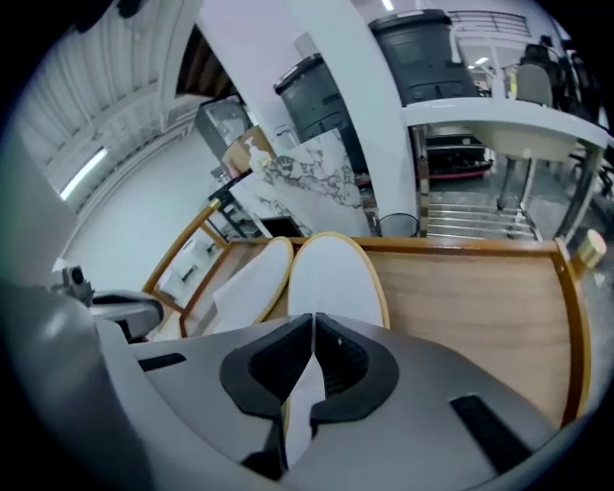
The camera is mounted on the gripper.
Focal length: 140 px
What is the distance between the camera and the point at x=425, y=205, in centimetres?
about 42.1 centimetres
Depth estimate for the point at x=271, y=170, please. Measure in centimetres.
about 42.5 centimetres
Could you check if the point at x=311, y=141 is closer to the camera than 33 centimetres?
no
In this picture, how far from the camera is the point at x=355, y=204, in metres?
about 0.790 metres
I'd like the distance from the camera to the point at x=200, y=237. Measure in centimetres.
about 272.5 centimetres
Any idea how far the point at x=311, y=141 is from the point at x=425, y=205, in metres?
about 0.478 metres
